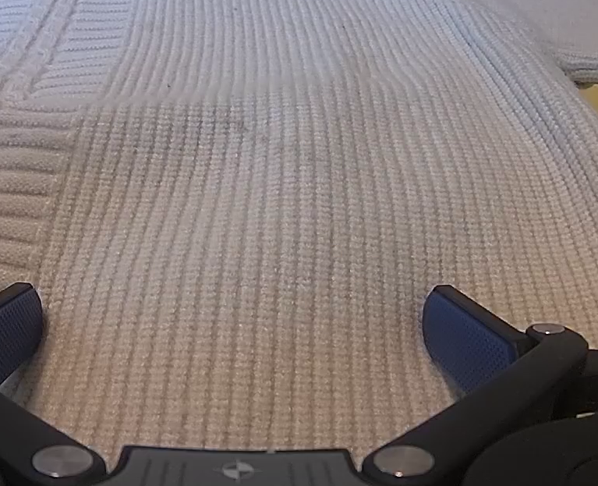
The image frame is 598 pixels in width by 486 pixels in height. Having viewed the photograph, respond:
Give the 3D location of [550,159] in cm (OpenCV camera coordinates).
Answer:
(8.9, -2.7, 19.1)

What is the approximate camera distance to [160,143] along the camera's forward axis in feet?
0.599

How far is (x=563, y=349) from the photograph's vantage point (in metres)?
0.086

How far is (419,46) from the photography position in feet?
0.789

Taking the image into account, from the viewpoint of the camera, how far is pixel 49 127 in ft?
0.583

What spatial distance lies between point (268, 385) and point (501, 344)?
54mm

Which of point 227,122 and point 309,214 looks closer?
point 309,214

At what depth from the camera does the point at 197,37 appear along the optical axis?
235 millimetres

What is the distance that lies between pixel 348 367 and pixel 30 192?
0.105m

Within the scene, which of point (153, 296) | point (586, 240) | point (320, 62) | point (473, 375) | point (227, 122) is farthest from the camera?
point (320, 62)

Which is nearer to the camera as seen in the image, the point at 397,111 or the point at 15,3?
the point at 397,111

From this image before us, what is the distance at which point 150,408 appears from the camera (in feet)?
0.407

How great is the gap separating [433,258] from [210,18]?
0.158 meters

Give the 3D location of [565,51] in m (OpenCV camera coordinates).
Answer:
(0.129, -0.085, 0.244)

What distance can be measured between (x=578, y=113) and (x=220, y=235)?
136mm

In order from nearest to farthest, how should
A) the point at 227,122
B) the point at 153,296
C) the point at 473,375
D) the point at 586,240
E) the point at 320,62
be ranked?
the point at 473,375, the point at 153,296, the point at 586,240, the point at 227,122, the point at 320,62

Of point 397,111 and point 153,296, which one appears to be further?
point 397,111

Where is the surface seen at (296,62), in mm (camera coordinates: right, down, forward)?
(0, -71, 224)

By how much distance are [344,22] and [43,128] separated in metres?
0.147

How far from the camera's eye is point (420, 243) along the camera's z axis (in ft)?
0.539

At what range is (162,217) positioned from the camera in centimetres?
16.2

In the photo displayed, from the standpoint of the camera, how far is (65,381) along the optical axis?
0.125 metres

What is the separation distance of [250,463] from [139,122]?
150 millimetres
